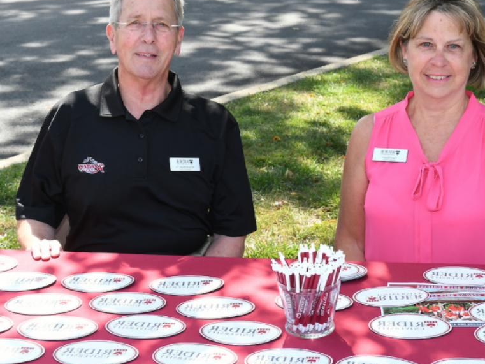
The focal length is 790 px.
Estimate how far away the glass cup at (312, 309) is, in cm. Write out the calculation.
Opposite edges: (277, 285), (340, 285)
Actual span: about 16.6 cm
Span in pixels = 340 - 277 = 63 px
Distance from the camera = focal length * actual span / span in pixels = 790 * 16.6 / 63 = 208.2 cm
